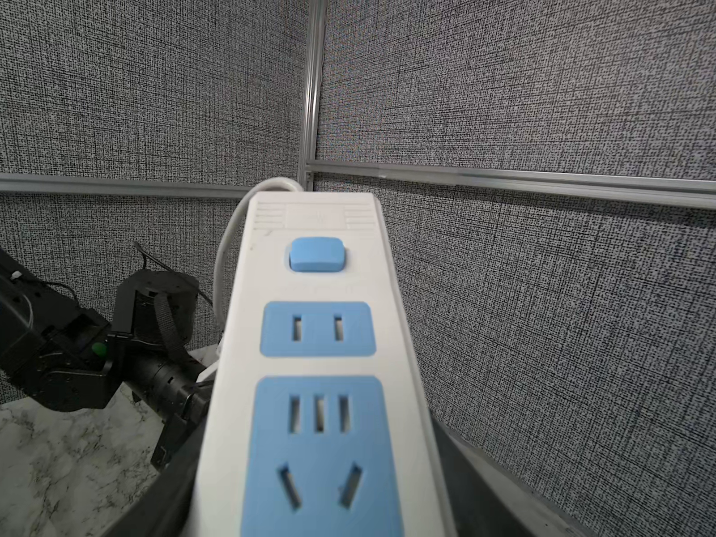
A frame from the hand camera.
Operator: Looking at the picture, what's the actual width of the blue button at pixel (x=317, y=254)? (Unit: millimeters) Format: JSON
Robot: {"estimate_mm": 13}
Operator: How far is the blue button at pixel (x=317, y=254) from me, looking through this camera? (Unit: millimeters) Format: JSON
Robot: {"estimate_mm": 110}
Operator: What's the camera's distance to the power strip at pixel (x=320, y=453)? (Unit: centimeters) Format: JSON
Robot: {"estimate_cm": 7.5}
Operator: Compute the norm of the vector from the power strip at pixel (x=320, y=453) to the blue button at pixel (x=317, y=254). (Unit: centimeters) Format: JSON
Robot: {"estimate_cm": 5.9}
